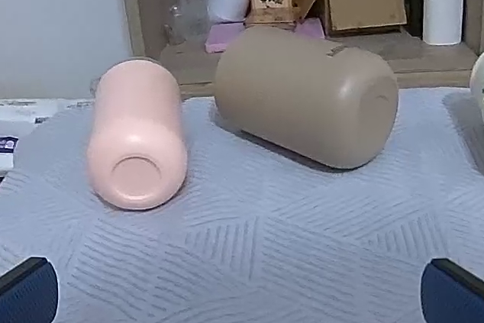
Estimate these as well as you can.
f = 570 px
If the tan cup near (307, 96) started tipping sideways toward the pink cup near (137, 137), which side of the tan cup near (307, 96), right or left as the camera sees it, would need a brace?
Left
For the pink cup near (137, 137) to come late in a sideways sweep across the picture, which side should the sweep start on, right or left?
Right
